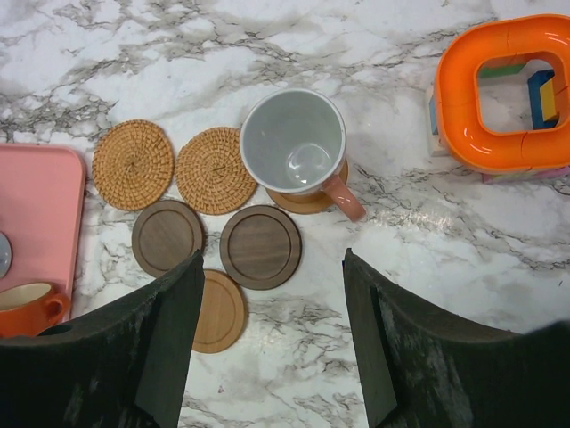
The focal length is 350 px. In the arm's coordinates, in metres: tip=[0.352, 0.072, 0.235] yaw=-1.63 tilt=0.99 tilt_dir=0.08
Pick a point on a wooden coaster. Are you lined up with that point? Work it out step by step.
Wooden coaster: at (260, 241)
Going straight down, the gripper lands at: (325, 256)
Error right in the picture ≈ -0.068 m
Error up in the picture ≈ 0.017 m
Picture right, in the arm's axes = (cos(yaw), sin(yaw)) = (cos(-1.63), sin(-1.63)) = (-0.059, -0.998)
Picture up, in the arm's axes = (-sin(yaw), cos(yaw)) = (0.998, -0.059)
Move = error right × picture right + error up × picture up = -0.068 × (-0.059, -0.998) + 0.017 × (0.998, -0.059) = (0.021, 0.067) m
Goal = tip + move = (0.352, 0.072) + (0.021, 0.067) = (0.373, 0.139) m
Length of the move = √(0.021² + 0.067²) = 0.070 m
Lined up (within 0.02 m)? 0.070 ≥ 0.02, so no
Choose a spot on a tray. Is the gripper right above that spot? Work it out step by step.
Tray: at (42, 177)
Going straight down, the gripper lands at: (325, 256)
Error right in the picture ≈ -0.354 m
Error up in the picture ≈ 0.100 m
Picture right, in the arm's axes = (cos(yaw), sin(yaw)) = (cos(-1.63), sin(-1.63)) = (-0.059, -0.998)
Picture up, in the arm's axes = (-sin(yaw), cos(yaw)) = (0.998, -0.059)
Move = error right × picture right + error up × picture up = -0.354 × (-0.059, -0.998) + 0.100 × (0.998, -0.059) = (0.121, 0.347) m
Goal = tip + move = (0.352, 0.072) + (0.121, 0.347) = (0.473, 0.419) m
Length of the move = √(0.121² + 0.347²) = 0.367 m
Lined up (within 0.02 m)? 0.367 ≥ 0.02, so no
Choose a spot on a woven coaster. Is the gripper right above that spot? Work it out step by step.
Woven coaster: at (134, 160)
Going straight down, the gripper lands at: (325, 256)
Error right in the picture ≈ -0.221 m
Error up in the picture ≈ 0.114 m
Picture right, in the arm's axes = (cos(yaw), sin(yaw)) = (cos(-1.63), sin(-1.63)) = (-0.059, -0.998)
Picture up, in the arm's axes = (-sin(yaw), cos(yaw)) = (0.998, -0.059)
Move = error right × picture right + error up × picture up = -0.221 × (-0.059, -0.998) + 0.114 × (0.998, -0.059) = (0.127, 0.214) m
Goal = tip + move = (0.352, 0.072) + (0.127, 0.214) = (0.479, 0.286) m
Length of the move = √(0.127² + 0.214²) = 0.249 m
Lined up (within 0.02 m)? 0.249 ≥ 0.02, so no
